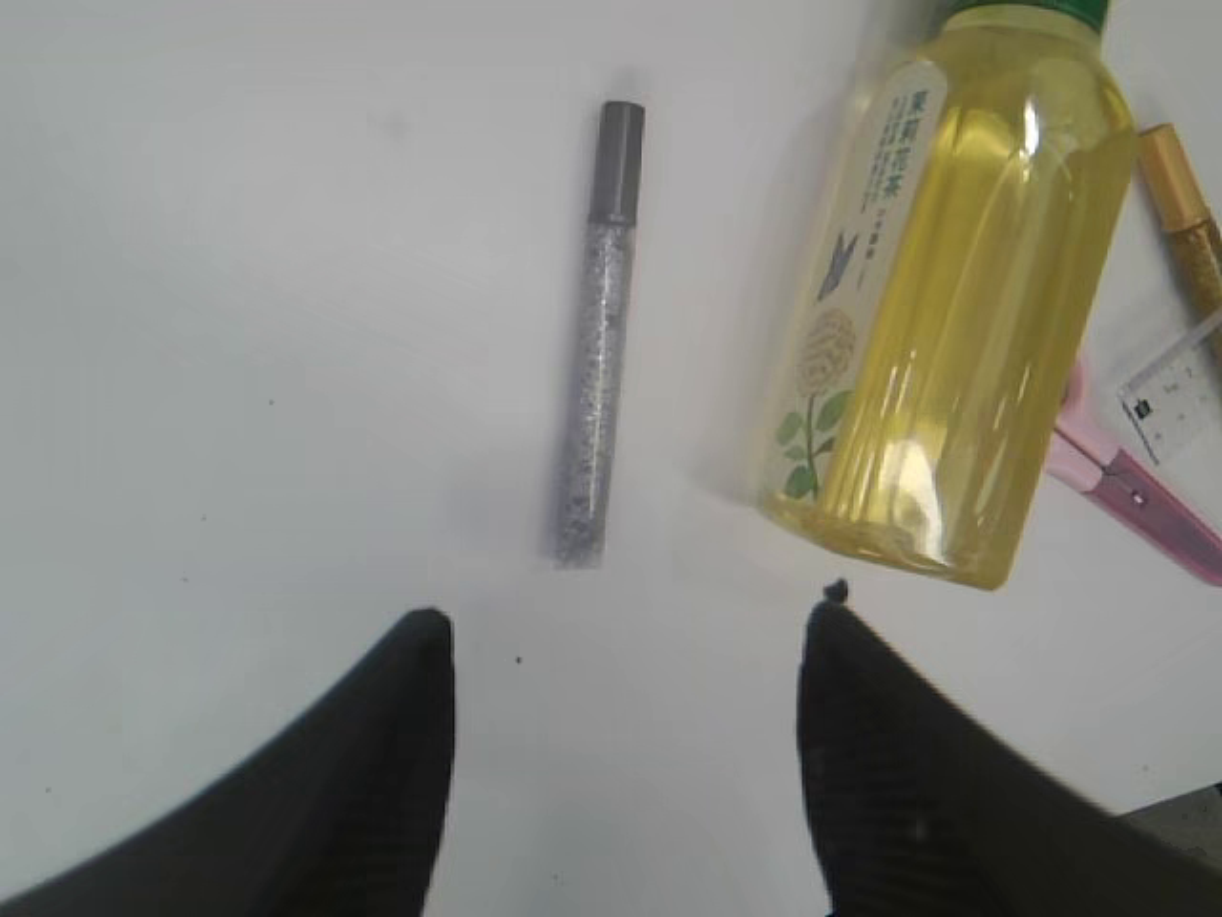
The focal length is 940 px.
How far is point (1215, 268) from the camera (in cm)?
29.4
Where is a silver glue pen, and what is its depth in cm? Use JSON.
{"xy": [594, 346], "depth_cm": 25.6}
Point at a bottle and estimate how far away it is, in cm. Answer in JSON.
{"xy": [934, 325], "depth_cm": 23.1}
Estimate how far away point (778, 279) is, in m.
0.277
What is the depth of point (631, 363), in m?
0.270
